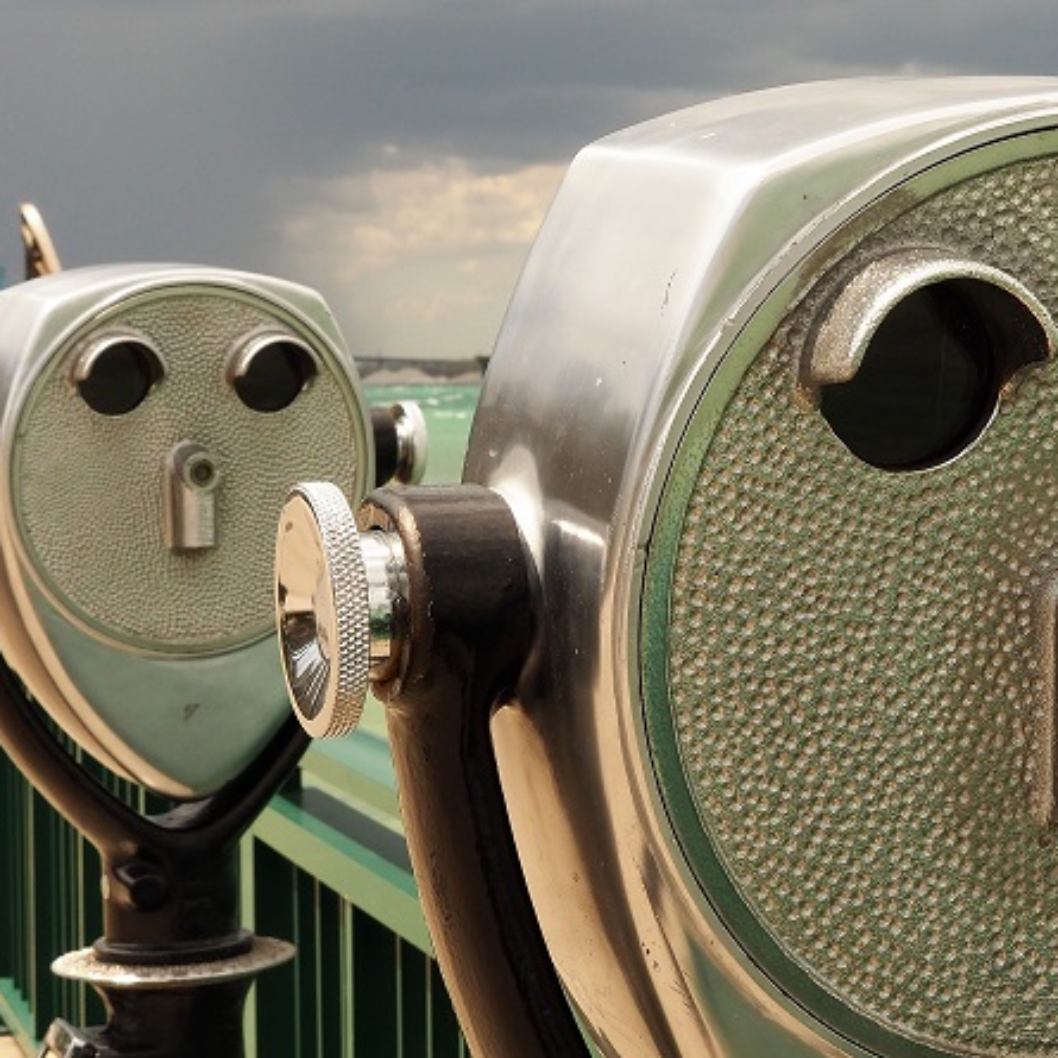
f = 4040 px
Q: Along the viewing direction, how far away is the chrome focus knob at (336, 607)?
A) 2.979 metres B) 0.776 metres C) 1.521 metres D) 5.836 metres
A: C
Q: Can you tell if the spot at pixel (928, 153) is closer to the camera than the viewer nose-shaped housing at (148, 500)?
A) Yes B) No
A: A
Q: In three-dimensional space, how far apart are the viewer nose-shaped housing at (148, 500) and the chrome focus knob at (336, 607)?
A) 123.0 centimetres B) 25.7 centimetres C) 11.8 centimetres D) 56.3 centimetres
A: A
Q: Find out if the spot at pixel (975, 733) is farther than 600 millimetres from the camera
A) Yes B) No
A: A
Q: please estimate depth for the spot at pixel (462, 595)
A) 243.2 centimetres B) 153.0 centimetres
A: B
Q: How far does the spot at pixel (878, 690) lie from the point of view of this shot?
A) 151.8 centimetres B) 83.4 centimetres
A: A
